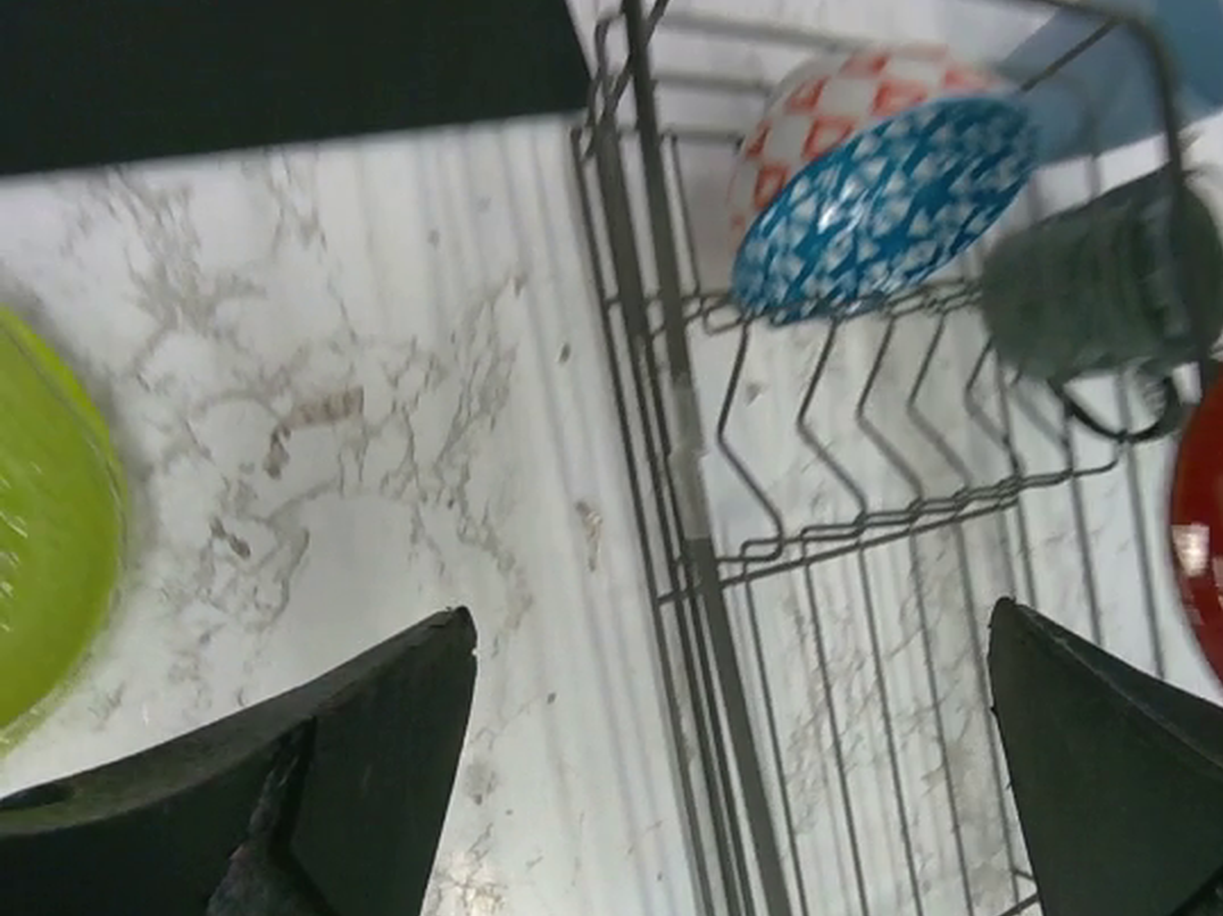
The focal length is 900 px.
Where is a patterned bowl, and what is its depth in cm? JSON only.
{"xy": [887, 153], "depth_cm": 26.4}
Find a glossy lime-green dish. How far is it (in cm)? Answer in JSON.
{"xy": [62, 487], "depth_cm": 23.4}
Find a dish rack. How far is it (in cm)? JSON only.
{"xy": [851, 483], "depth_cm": 40.5}
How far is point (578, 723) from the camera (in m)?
0.329
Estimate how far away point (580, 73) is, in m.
0.337
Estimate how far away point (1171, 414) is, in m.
0.415
